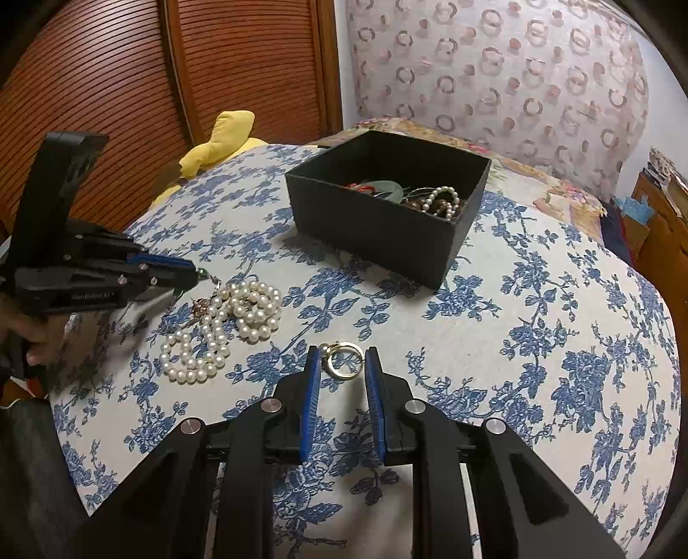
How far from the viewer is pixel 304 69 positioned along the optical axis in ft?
2.92

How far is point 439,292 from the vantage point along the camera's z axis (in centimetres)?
17.2

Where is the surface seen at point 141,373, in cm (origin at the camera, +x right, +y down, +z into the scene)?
(-14.6, 6.1, 14.5)

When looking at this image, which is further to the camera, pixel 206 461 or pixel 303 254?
pixel 303 254

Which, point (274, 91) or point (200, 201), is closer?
point (200, 201)

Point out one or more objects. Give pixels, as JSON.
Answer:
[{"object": "wooden slatted door", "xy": [129, 86]}, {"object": "gold ring", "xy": [342, 359]}]

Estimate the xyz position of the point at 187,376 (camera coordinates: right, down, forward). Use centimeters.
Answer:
(-9.7, 5.4, 13.9)

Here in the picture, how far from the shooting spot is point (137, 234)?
0.27 meters

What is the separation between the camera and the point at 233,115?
517 millimetres

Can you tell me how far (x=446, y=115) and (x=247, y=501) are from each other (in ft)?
7.14

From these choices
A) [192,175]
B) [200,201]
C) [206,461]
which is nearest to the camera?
[206,461]

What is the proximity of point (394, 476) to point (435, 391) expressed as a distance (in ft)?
0.17

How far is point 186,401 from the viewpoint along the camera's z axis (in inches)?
5.24

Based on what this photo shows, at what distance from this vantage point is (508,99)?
3.885ft

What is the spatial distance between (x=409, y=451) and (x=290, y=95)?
4.165ft

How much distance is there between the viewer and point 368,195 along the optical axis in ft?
0.49

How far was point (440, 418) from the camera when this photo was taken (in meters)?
0.07

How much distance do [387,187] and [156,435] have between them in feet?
0.86
